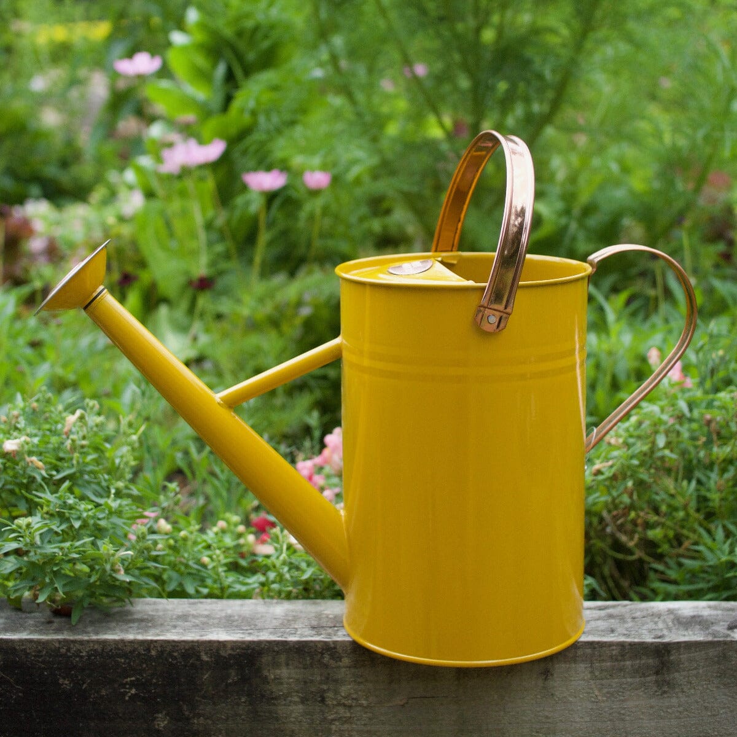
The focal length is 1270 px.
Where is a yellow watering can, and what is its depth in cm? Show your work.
Pixel: (432, 431)
Opposite edges: (349, 263), (538, 656)
Size in the image = √((538 − 349)² + (656 − 263)²) = 436 px
Physical size ≈ 27.6 cm
Distance = focal length × physical size / size in the image = 1270 × 27.6 / 436 = 80.4 cm
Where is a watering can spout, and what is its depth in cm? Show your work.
Pixel: (220, 416)
Opposite edges: (75, 268), (346, 586)
Size in the image = √((346 − 75)² + (586 − 268)²) = 418 px
Physical size ≈ 27.2 cm
Distance = focal length × physical size / size in the image = 1270 × 27.2 / 418 = 82.6 cm
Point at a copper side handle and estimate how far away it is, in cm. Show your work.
Pixel: (668, 357)
Opposite edges: (587, 452), (664, 254)
Size in the image = √((664 − 587)² + (452 − 254)²) = 212 px
Physical size ≈ 14.6 cm
Distance = focal length × physical size / size in the image = 1270 × 14.6 / 212 = 87.5 cm
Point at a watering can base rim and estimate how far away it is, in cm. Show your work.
Pixel: (462, 663)
Opposite edges: (351, 639), (572, 643)
Size in the image = √((572 − 351)² + (643 − 639)²) = 221 px
Physical size ≈ 14.1 cm
Distance = focal length × physical size / size in the image = 1270 × 14.1 / 221 = 81.0 cm
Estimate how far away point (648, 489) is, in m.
0.988
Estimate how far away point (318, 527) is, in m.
0.844
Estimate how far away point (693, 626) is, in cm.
86.6
